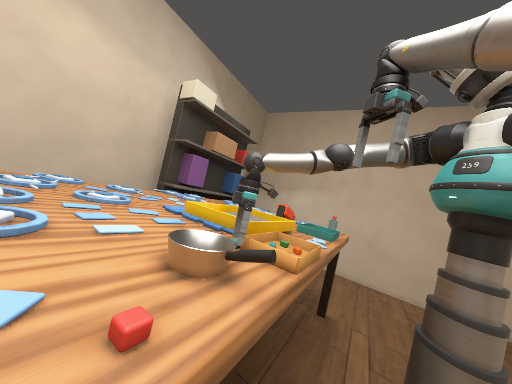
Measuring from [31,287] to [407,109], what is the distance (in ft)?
2.089

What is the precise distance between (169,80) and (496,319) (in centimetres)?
269.6

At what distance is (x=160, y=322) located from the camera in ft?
0.726

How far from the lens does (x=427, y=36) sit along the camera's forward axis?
328 millimetres

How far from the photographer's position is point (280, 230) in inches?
37.34

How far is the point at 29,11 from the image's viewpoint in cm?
124.7

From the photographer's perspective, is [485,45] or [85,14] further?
[85,14]

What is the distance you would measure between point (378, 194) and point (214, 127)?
246.2 centimetres

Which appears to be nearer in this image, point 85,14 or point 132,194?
point 132,194

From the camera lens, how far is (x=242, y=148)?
2.835m

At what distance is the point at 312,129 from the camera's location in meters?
3.375

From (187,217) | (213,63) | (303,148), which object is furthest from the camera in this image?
(303,148)

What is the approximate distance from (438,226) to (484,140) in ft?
8.737

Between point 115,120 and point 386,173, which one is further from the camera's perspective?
point 386,173

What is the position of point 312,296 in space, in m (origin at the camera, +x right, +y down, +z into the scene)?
(0.595, 1.101, 1.999)

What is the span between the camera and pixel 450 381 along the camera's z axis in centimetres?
41.6

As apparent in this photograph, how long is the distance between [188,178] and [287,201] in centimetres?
198.5

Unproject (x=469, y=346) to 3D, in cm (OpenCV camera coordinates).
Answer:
(46.5, 33.7, 41.3)

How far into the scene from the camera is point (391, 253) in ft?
8.488

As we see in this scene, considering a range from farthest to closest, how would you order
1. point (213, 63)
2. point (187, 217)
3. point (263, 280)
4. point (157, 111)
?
1. point (213, 63)
2. point (157, 111)
3. point (187, 217)
4. point (263, 280)

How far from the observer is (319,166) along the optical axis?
57.9cm

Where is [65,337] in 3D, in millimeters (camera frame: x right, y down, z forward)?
(-178, 136, 178)

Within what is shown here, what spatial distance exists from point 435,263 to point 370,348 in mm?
1709
